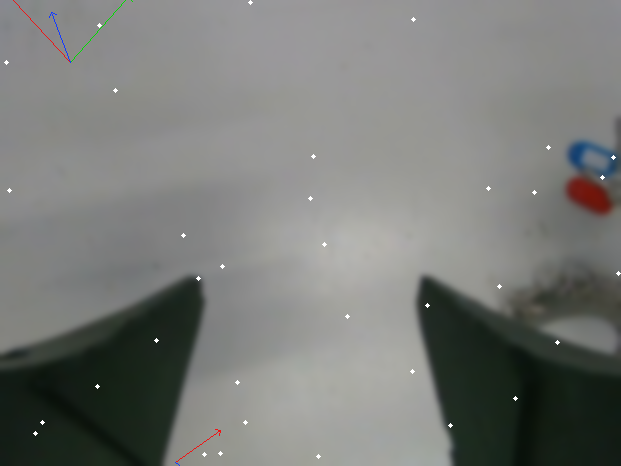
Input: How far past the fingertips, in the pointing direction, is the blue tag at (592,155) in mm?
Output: 193mm
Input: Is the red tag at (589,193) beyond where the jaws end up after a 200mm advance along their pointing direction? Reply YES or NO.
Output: NO
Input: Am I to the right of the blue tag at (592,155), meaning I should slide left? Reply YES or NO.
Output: NO
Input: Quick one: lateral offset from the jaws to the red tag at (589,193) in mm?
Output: Right: 247mm
